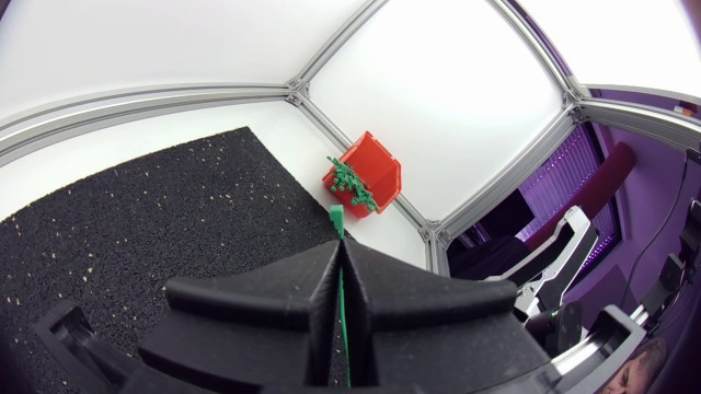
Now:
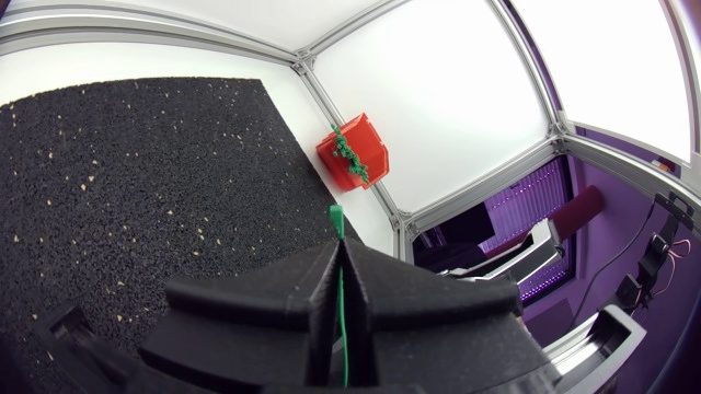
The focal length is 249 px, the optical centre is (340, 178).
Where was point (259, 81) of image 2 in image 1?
[246, 128]
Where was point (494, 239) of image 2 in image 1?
[534, 221]
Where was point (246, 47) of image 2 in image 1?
[228, 96]
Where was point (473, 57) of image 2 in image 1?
[467, 43]
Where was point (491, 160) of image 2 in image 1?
[511, 147]
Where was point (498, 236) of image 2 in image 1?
[539, 217]
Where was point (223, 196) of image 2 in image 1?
[216, 261]
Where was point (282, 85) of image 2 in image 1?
[277, 123]
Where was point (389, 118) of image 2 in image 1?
[396, 129]
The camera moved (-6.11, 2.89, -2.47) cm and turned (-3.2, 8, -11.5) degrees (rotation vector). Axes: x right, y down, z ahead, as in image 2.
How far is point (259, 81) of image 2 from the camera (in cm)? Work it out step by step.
Same point in image 1: (246, 128)
Lens distortion: too large to triangulate
Depth by eye ≈ 46.3 cm
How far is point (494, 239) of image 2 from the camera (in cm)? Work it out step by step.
Same point in image 1: (534, 221)
Lens distortion: too large to triangulate
Depth by eye ≈ 257.4 cm
